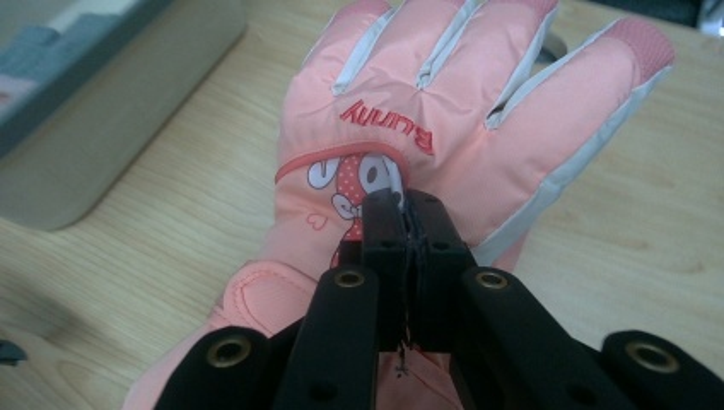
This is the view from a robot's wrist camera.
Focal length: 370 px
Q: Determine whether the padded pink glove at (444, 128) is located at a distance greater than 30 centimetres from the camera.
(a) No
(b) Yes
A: (a) No
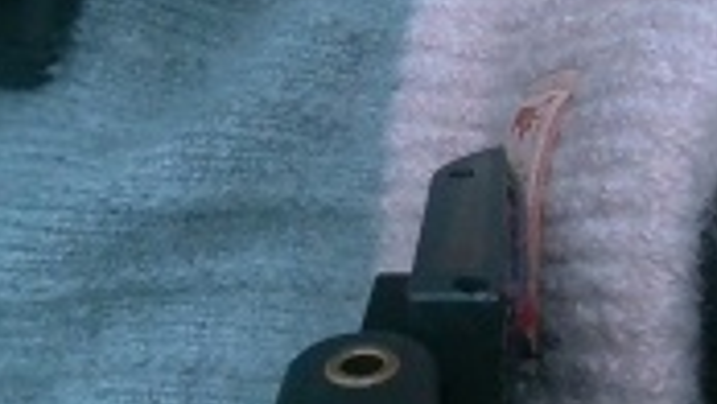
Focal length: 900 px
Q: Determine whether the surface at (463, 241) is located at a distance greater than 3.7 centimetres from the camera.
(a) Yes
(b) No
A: (a) Yes
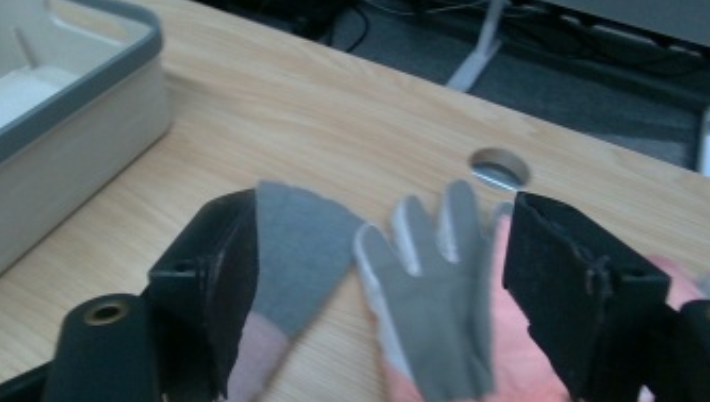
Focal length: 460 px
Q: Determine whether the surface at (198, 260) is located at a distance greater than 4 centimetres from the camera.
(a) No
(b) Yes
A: (b) Yes
